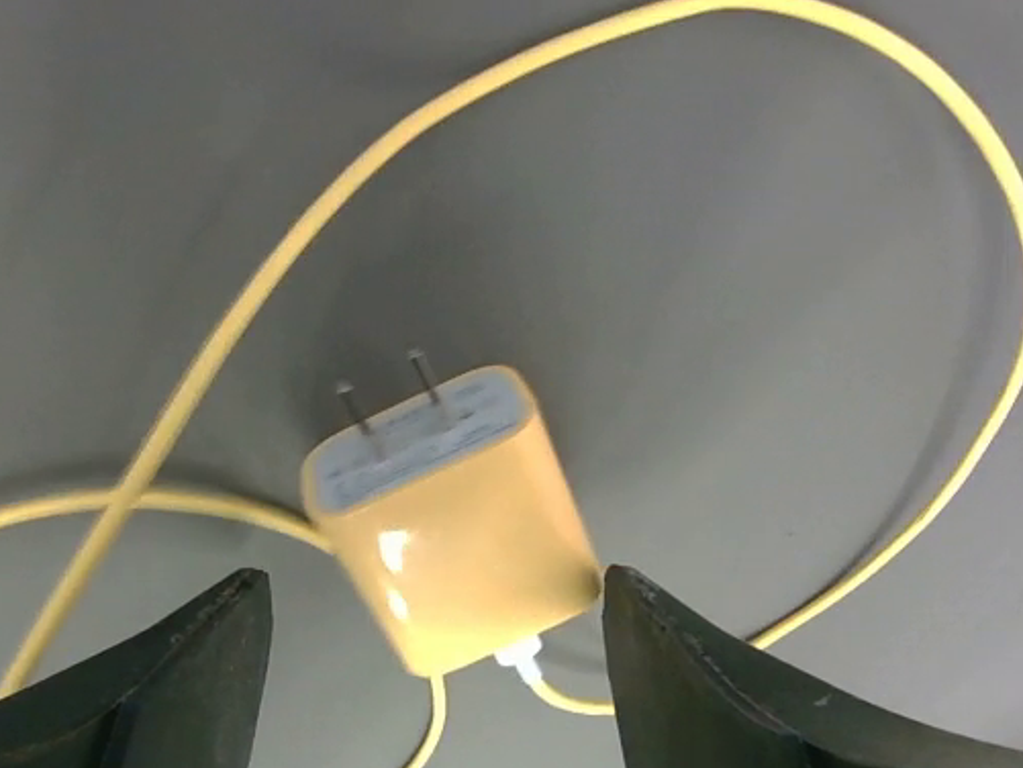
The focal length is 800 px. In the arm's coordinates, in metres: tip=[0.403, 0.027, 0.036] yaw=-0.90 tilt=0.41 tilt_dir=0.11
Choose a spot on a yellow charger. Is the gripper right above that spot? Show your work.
Yellow charger: at (450, 536)
Spot straight below the gripper: (434, 588)
Error right in the picture ≈ 0.001 m
Error up in the picture ≈ 0.017 m
Picture right, in the arm's axes = (cos(yaw), sin(yaw)) = (cos(-0.90), sin(-0.90)) = (0.622, -0.783)
Picture up, in the arm's axes = (-sin(yaw), cos(yaw)) = (0.783, 0.622)
Move = error right × picture right + error up × picture up = 0.001 × (0.622, -0.783) + 0.017 × (0.783, 0.622) = (0.014, 0.010) m
Goal = tip + move = (0.403, 0.027) + (0.014, 0.010) = (0.417, 0.037) m
Distance to move = √(0.014² + 0.010²) = 0.017 m
Lined up (within 0.02 m)? 0.017 < 0.02, so yes
